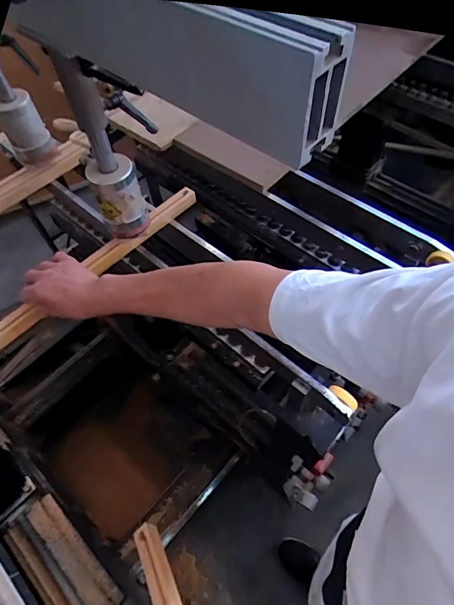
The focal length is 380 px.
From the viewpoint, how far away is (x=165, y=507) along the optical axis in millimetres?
1061

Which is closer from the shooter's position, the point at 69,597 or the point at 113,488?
the point at 69,597

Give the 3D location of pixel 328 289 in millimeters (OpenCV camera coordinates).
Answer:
(88, -11, 328)

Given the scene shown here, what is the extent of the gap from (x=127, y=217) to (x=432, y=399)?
0.511 meters

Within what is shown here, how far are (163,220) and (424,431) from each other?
0.593 meters

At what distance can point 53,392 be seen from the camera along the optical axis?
1255 millimetres

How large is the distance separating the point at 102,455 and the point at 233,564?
610 mm

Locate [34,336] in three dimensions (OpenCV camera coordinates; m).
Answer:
(-0.816, 0.146, 1.620)

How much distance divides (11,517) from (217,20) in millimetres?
1003

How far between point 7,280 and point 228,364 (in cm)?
204.2

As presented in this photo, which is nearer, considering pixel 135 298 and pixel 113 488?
pixel 135 298

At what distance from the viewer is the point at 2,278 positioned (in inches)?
88.58

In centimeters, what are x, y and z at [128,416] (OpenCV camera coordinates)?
(-38.5, 44.7, 149.0)

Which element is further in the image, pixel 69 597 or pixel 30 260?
pixel 30 260

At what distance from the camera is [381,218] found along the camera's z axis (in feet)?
2.304

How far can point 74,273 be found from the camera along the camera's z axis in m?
0.547

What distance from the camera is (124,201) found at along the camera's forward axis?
57.6cm

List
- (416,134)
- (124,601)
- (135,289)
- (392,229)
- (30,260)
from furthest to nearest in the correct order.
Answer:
(30,260) > (416,134) > (124,601) > (392,229) > (135,289)

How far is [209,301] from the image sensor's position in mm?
419

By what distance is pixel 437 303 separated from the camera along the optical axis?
0.245 m

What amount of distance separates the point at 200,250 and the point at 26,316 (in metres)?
0.308

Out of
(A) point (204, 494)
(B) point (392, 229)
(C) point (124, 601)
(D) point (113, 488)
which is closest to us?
(B) point (392, 229)

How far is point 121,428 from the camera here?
4.886 ft
